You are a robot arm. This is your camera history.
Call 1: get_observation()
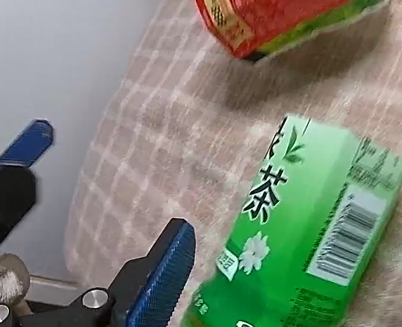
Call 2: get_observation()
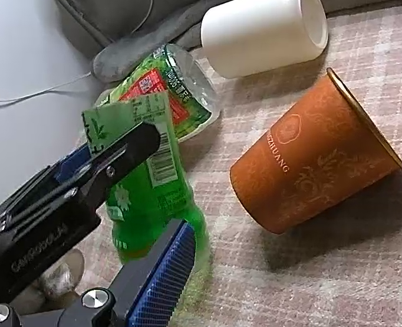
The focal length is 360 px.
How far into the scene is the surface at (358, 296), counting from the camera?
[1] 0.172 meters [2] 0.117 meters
1
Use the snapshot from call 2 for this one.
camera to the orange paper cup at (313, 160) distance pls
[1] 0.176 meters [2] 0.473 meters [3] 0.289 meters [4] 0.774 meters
1
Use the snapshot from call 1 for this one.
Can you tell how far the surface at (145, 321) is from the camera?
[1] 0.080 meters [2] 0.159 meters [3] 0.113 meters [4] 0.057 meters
1
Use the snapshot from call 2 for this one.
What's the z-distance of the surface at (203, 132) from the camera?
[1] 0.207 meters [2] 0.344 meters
2
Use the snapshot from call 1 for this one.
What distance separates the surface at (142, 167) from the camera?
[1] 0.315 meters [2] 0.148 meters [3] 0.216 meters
1
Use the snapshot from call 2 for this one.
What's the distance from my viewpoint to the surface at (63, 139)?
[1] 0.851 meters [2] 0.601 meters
2
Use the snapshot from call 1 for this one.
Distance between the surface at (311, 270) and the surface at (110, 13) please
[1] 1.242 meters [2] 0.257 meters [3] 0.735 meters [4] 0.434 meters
4
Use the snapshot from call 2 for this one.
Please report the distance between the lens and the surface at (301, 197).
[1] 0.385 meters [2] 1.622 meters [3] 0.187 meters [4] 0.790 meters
3
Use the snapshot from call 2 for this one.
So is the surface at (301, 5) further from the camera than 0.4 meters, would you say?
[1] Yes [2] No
2
